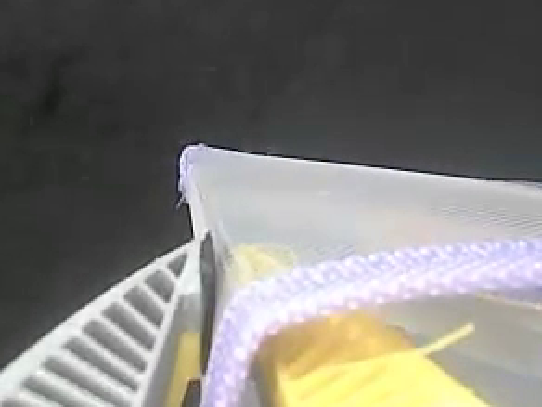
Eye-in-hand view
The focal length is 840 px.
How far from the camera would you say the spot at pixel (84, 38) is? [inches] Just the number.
12.7
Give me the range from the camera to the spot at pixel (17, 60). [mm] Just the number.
318
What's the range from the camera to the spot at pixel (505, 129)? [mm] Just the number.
326
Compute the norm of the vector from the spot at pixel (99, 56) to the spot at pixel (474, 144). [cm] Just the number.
14.9
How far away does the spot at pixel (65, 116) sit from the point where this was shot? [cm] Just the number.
31.6
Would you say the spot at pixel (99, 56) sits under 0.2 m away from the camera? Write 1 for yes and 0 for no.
0
